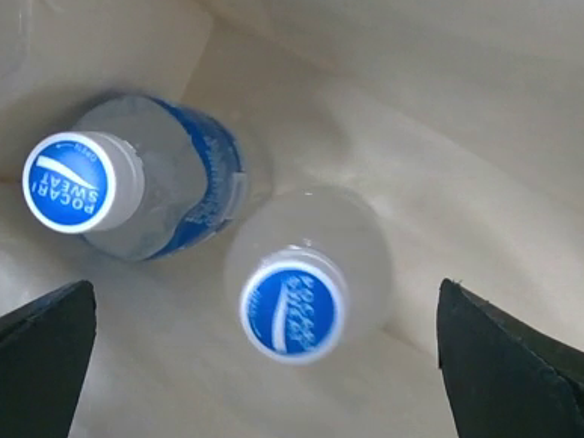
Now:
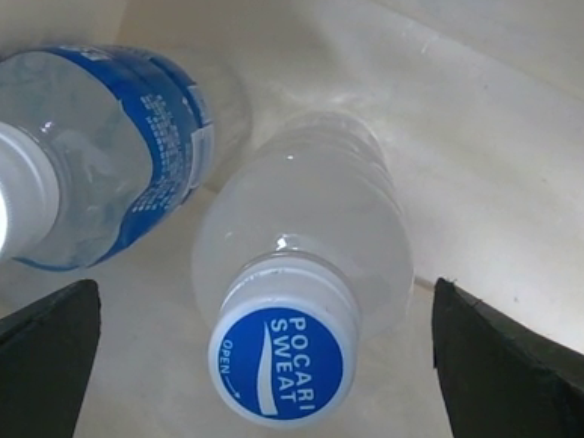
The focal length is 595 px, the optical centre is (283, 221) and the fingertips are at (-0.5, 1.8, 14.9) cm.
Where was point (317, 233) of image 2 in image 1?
[323, 243]
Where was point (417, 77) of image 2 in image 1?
[412, 165]
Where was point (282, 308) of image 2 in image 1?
[297, 270]
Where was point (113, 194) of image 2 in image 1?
[175, 201]
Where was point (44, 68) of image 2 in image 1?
[140, 107]
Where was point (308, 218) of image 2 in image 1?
[317, 232]
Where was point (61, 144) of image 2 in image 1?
[146, 159]
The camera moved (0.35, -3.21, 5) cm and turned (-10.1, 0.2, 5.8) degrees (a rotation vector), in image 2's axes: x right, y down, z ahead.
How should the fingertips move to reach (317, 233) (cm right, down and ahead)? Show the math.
Match in image 1: (323, 243)
Lens distortion: small
Corrected for the turn = (323, 243) rotated by (10.1, -0.2, -5.8) degrees = (318, 134)
Shift in y = 134 − 233 = -99 px
Pixels from centre = 134 − 221 = -87 px
Depth = (focal length × move down − pixels from centre × move ahead) ÷ shift = (595 × (-3.21) − (-87) × 5) ÷ (-99) = (-1909.95 − (-435)) ÷ (-99) = -1474.95 ÷ (-99) = 14.9 cm
Right of the camera = (x − centre x) × depth ÷ focal length = (317 − 283) × 14.9 ÷ 595 = 0.9 cm
Down from the camera = (y − centre y) × depth ÷ focal length = (233 − 221) × 14.9 ÷ 595 = 0.3 cm
Offset = (right, down, depth) − fingertips = (0.9, 0.3, 14.9) − (-0.5, 1.8, 14.9) = (1.4, -1.5, 0.0) cm
Would closing now pinch that exact spot? maybe
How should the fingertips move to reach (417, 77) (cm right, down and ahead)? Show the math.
Match in image 1: (412, 165)
Lens distortion: small
Corrected for the turn = (412, 165) rotated by (10.1, -0.2, -5.8) degrees = (402, 43)
Shift in y = 43 − 77 = -34 px
Pixels from centre = 43 − 221 = -178 px
Depth = (focal length × move down − pixels from centre × move ahead) ÷ shift = (595 × (-3.21) − (-178) × 5) ÷ (-34) = (-1909.95 − (-890)) ÷ (-34) = -1019.95 ÷ (-34) = 30.0 cm
Right of the camera = (x − centre x) × depth ÷ focal length = (417 − 283) × 30.0 ÷ 595 = 6.8 cm
Down from the camera = (y − centre y) × depth ÷ focal length = (77 − 221) × 30.0 ÷ 595 = -7.3 cm
Offset = (right, down, depth) − fingertips = (6.8, -7.3, 30.0) − (-0.5, 1.8, 14.9) = (7.3, -9.1, 15.1) cm
Would closing now pinch that exact spot? no
